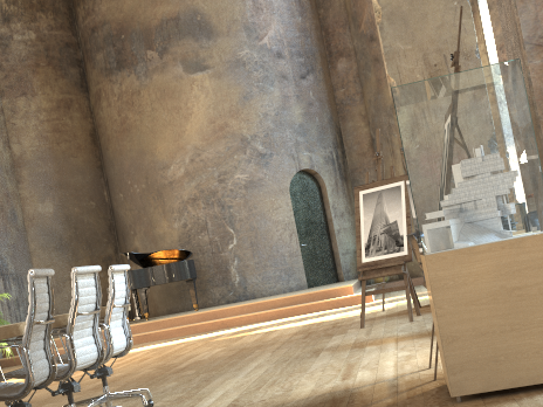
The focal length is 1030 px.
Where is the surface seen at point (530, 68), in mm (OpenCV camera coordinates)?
(1402, -730, 5926)

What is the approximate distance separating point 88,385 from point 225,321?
7030mm

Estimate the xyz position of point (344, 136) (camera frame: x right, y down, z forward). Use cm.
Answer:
(146, -135, 2146)

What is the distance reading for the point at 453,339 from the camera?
5.00 meters

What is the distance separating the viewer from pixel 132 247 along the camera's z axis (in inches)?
818

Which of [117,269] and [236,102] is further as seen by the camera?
[236,102]

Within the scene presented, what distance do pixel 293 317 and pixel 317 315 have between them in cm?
79

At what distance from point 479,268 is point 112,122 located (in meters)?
16.5

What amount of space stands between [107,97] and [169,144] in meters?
1.92

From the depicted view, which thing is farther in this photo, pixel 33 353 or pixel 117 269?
pixel 117 269

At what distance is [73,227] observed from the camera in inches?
822

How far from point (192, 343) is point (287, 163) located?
6.41 m

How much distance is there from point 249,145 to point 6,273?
17.1 ft

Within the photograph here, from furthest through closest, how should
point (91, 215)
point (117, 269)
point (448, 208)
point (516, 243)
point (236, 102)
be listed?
point (448, 208) > point (91, 215) > point (236, 102) > point (117, 269) > point (516, 243)

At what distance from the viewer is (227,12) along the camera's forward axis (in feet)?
65.7

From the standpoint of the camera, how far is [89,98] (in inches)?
865

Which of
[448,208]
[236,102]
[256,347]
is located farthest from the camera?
[448,208]

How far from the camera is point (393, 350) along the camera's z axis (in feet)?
26.8

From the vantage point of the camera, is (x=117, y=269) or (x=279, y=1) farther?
(x=279, y=1)

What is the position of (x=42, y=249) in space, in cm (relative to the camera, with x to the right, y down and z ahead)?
(-462, 92, 2046)

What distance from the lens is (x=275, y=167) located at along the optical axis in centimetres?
1993

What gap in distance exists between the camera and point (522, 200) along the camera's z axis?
2151 inches

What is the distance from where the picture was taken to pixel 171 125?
1994 centimetres
